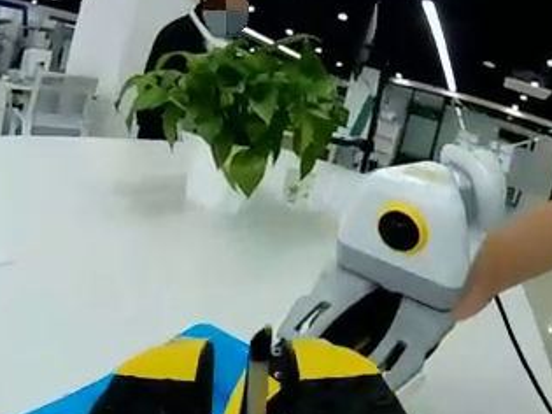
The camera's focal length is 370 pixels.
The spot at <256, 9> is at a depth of 4833 mm.
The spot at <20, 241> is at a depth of 353 mm.
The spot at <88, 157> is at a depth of 786 mm.
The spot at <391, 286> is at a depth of 194 mm.
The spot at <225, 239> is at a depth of 551 mm.
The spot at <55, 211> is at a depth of 462 mm.
